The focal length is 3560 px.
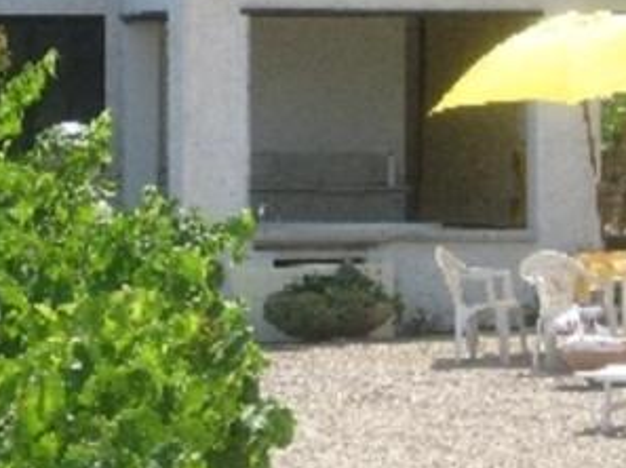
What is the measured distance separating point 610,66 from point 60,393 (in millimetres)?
16081

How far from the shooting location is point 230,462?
1163cm

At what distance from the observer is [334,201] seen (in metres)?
31.1

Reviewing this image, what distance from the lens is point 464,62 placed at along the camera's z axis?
108 ft

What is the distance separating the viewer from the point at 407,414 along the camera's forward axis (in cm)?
2168

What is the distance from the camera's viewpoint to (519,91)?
2437 centimetres

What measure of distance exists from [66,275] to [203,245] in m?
2.41

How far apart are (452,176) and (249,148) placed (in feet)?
17.0

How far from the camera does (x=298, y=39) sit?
3160cm

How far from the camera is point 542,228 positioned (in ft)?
92.2

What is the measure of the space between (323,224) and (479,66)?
3.66 meters

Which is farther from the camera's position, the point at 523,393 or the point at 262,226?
the point at 262,226

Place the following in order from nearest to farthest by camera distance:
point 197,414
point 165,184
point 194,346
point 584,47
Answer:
point 197,414
point 194,346
point 584,47
point 165,184

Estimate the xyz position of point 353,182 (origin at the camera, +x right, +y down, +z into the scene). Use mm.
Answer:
(352, -454, 31333)

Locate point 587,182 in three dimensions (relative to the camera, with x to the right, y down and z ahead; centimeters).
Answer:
(217, -41, 2821)

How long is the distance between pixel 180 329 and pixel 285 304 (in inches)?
650

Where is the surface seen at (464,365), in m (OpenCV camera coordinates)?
(1.06, 0.92, 24.86)

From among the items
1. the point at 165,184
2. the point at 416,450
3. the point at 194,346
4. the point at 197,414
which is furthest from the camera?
the point at 165,184

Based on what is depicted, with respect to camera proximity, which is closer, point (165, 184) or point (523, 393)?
point (523, 393)

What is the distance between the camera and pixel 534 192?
28210 mm

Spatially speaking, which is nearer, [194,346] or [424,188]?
[194,346]

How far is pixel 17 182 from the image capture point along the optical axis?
12612mm

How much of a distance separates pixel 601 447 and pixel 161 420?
10792 mm
